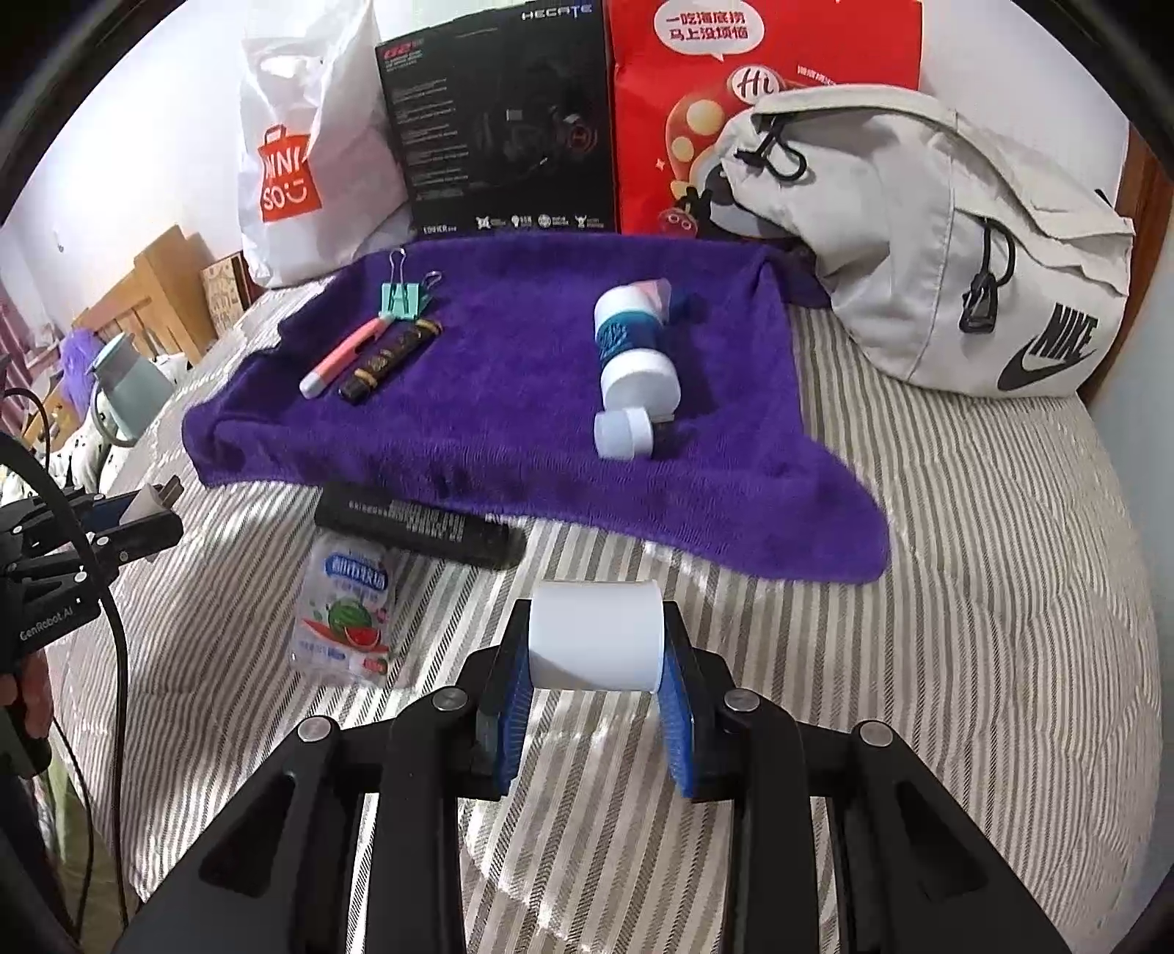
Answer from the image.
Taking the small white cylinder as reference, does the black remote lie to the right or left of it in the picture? left
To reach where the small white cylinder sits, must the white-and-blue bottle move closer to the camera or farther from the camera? closer
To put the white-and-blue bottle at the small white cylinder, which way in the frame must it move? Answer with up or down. down
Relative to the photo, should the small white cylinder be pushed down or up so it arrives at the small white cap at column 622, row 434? up
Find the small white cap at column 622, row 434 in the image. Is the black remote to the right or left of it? left
